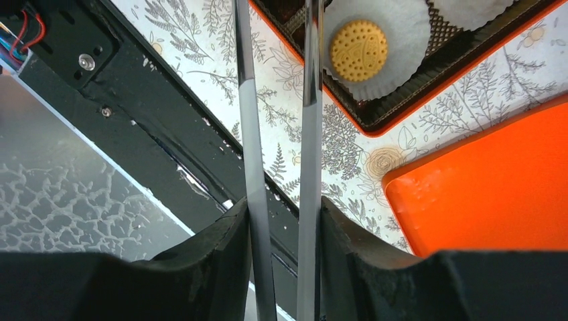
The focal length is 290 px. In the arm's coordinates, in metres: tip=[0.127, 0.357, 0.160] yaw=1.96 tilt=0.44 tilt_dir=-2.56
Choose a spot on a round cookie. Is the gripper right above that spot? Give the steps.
Round cookie: pixel (360, 47)
Where the gripper would land: (300, 115)
Error right in the image ≈ 0.049 m
Error up in the image ≈ 0.064 m
Image right, in the arm's axes = (cos(yaw), sin(yaw)) = (cos(1.96), sin(1.96)) = (-0.379, 0.925)
Image up, in the arm's axes = (-sin(yaw), cos(yaw)) = (-0.925, -0.379)
Move = error right × image right + error up × image up = 0.049 × (-0.379, 0.925) + 0.064 × (-0.925, -0.379) = (-0.078, 0.021) m
Target = tip + move = (0.127, 0.357) + (-0.078, 0.021) = (0.049, 0.378) m
Distance to move = √((-0.078)² + 0.021²) = 0.081 m
Lined up (within 0.02 m)? 0.081 ≥ 0.02, so no
